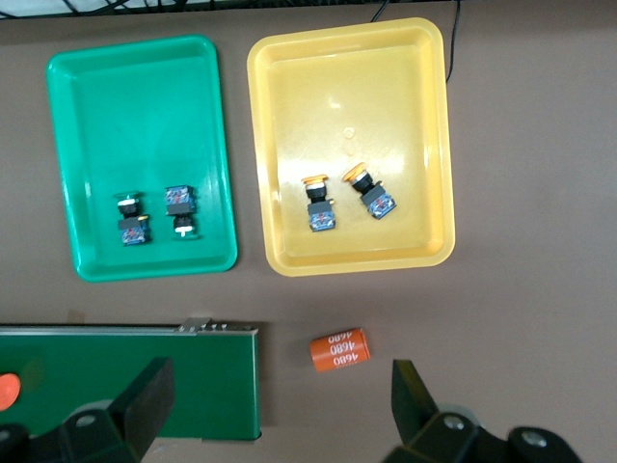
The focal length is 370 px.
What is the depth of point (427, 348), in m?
0.55
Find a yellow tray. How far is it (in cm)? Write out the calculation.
Position in the image: (343, 96)
Edges: (342, 27), (361, 270)
Size in pixels = √((361 - 342)² + (270 - 27)²) = 244 px
Real size ≈ 33.2 cm
Distance from the camera = focal length × real size / size in pixels = 370 × 33.2 / 244 = 50.3 cm
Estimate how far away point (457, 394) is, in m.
0.56
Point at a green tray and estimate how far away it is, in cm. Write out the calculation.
Position in the image: (138, 113)
Edges: (128, 44), (157, 276)
Size in pixels = √((157 - 128)² + (276 - 44)²) = 234 px
Real size ≈ 33.6 cm
Distance from the camera = focal length × real size / size in pixels = 370 × 33.6 / 234 = 53.1 cm
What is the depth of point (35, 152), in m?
0.57
